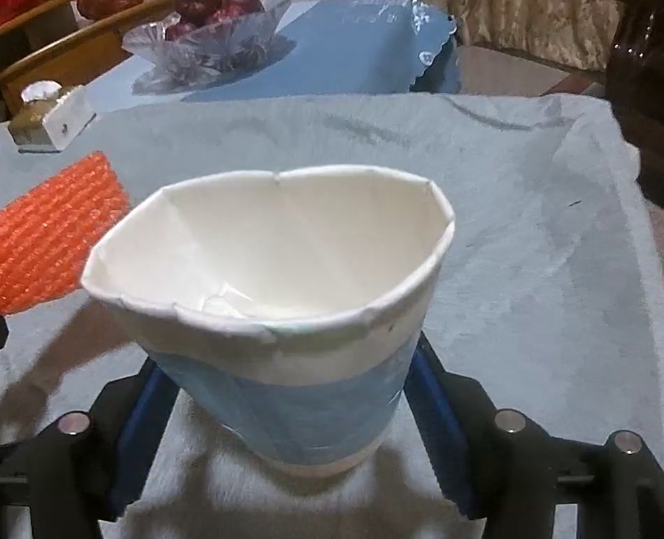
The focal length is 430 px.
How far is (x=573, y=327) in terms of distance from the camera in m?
0.19

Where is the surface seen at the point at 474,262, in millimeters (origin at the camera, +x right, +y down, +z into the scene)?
(81, -3, 235)

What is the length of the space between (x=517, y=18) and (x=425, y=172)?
6.414 feet

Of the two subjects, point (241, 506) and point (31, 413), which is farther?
point (31, 413)

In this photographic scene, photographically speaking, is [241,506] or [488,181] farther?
[488,181]

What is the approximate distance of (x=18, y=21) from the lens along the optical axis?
78.3 centimetres

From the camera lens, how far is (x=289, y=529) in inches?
5.96

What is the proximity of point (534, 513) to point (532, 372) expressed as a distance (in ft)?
0.46

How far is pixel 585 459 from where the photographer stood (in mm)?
70

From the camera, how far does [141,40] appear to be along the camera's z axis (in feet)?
1.67

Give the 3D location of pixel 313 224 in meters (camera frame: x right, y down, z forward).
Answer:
(-0.004, -0.011, 0.104)

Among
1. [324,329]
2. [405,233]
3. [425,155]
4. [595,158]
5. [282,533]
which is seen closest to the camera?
[324,329]

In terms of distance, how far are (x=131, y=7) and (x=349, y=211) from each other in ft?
4.53

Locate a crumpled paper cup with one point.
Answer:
(284,317)

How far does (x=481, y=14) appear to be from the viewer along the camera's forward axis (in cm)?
179.1

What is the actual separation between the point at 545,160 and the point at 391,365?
249mm

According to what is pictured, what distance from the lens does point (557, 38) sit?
5.230ft

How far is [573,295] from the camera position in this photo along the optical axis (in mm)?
201
